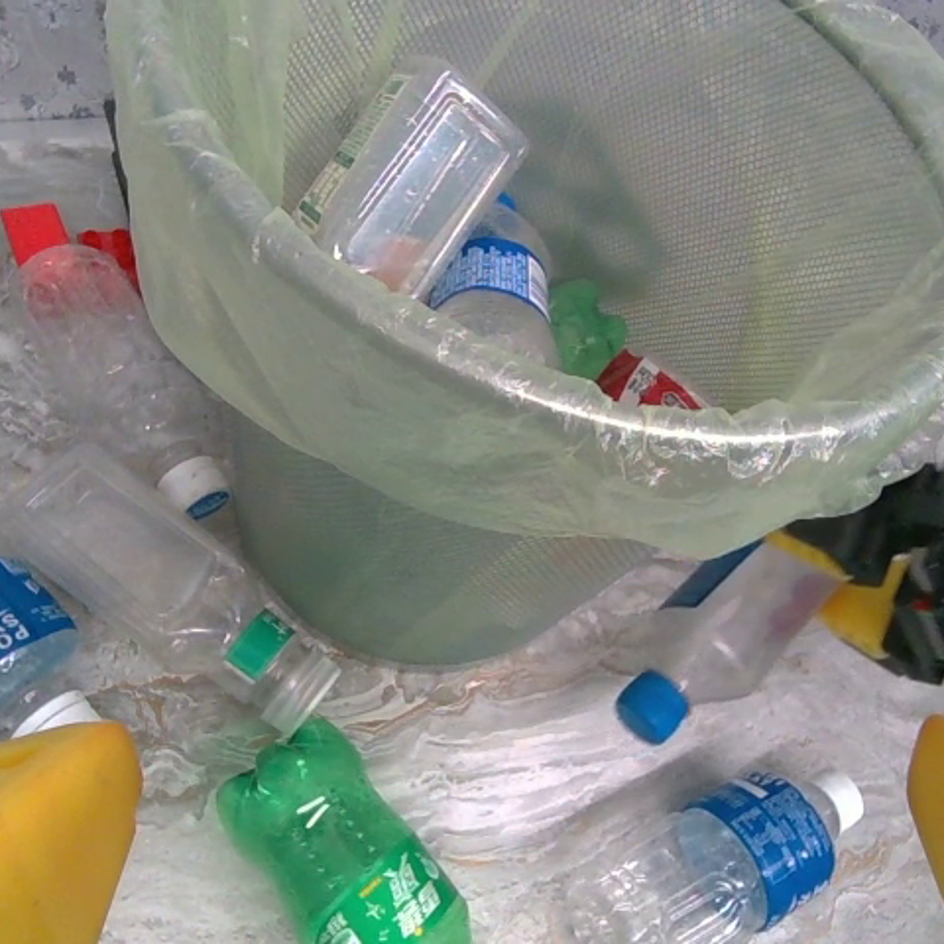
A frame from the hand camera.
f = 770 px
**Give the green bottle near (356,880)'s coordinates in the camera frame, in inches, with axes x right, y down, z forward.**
(-2.4, 6.4, 12.0)

